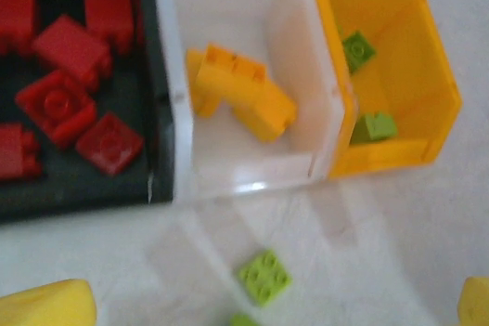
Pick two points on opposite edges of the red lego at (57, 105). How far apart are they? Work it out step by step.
True size ≈ 3.5 cm
Edge pixels: (37, 125), (79, 86)
Apparent size = √((79 − 37)² + (125 − 86)²) = 57 px
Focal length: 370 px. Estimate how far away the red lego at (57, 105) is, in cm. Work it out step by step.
Depth = focal length × true size ÷ apparent size = 370 × 3.5 ÷ 57 = 22.7 cm
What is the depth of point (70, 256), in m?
0.247
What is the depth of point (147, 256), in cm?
26.4
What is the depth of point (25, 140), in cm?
22.8
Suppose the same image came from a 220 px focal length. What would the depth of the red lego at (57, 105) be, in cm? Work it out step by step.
Depth = focal length × true size ÷ apparent size = 220 × 3.5 ÷ 57 = 13.5 cm
